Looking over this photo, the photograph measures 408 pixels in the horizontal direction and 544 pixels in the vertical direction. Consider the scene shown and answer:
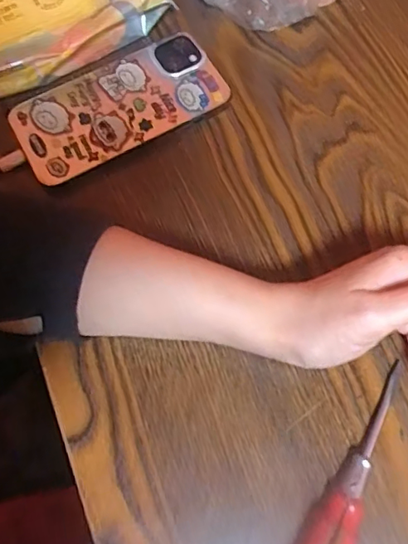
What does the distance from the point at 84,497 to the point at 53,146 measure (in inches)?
8.58

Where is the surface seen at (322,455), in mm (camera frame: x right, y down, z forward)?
(67, 101, 314)

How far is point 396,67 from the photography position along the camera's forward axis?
38.9cm

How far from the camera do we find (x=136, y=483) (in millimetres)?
312

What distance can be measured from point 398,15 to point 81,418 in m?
0.369

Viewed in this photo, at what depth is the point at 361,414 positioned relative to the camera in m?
0.319

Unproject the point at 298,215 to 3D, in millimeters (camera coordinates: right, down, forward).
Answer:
(64, -39, 360)

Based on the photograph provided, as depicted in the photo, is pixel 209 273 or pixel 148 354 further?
pixel 148 354

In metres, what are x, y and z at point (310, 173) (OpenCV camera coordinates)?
(0.075, -0.069, 0.368)

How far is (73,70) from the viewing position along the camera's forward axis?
0.392 meters

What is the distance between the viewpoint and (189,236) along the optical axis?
36.0 centimetres

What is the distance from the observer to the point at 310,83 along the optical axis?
0.391m

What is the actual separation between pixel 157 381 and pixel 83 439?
51 mm

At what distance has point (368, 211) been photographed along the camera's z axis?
360 millimetres

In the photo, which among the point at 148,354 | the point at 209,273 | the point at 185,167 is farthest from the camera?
the point at 185,167

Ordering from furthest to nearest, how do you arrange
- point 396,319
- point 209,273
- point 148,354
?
point 148,354 > point 209,273 > point 396,319

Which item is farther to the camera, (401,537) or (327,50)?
(327,50)

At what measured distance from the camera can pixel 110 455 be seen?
31.7 centimetres

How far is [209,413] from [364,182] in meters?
0.185

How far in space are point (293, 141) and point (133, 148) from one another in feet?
0.376

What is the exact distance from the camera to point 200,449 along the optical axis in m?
0.316

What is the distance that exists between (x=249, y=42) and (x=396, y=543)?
1.131 feet
